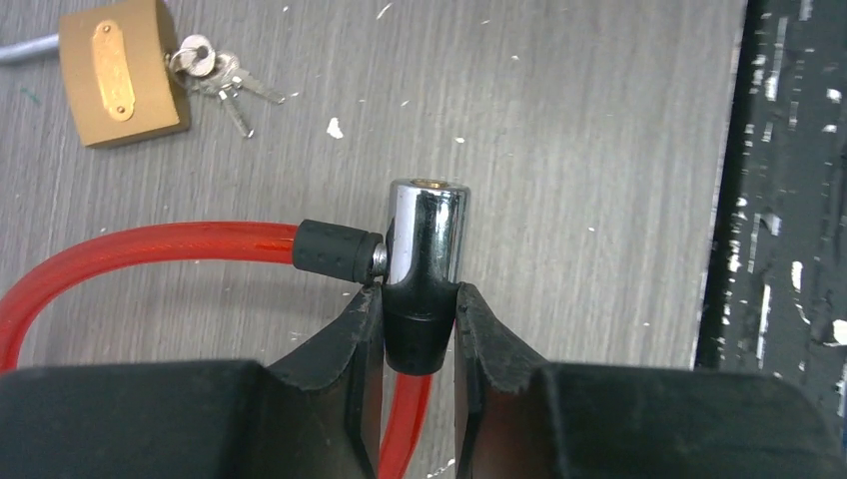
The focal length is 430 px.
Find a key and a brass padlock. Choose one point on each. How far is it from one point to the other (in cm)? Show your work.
Key: at (237, 77), depth ≈ 21.6 cm
Brass padlock: at (128, 100), depth ≈ 20.5 cm
Difference across the image ≈ 5.0 cm
Depth difference = 21.6 - 20.5 = 1.1 cm
Straight-line distance = √(difference across the image² + depth difference²) = √(5.0² + 1.1²) = 5.1 cm
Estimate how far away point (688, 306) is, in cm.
20.6
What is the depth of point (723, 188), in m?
0.209
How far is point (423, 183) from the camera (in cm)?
12.8
